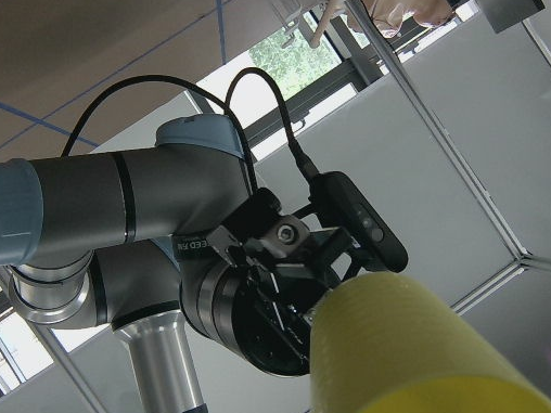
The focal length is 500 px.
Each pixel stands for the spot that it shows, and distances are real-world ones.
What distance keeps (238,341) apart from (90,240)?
14.5 cm

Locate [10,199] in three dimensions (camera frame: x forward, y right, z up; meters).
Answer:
(0.376, -0.197, 0.005)

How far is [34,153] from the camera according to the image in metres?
1.058

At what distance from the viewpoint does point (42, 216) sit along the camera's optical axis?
0.383 metres

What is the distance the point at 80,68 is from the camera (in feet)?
2.702

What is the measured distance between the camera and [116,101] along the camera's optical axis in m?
1.081

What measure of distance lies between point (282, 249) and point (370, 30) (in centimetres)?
121.0

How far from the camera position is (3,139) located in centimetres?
89.4

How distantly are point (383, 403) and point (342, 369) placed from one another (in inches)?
1.61

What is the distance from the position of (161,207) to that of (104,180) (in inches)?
2.01

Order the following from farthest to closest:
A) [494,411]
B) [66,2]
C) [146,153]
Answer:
[66,2], [146,153], [494,411]

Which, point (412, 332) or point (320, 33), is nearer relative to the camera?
point (412, 332)

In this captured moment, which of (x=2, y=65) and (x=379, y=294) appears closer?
(x=379, y=294)

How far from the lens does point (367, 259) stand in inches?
13.93

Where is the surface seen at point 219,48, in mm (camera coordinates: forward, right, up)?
(1182, -131, 373)

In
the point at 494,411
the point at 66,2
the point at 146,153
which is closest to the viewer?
the point at 494,411

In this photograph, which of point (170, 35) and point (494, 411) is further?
point (170, 35)

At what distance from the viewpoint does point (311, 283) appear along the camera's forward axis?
308 millimetres

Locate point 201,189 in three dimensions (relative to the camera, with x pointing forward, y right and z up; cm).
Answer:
(44.6, -6.6, 1.5)

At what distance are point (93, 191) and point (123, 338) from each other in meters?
0.375

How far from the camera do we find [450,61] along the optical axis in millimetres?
2731

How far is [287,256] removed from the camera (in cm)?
27.8

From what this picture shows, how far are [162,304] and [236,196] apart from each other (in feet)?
1.019
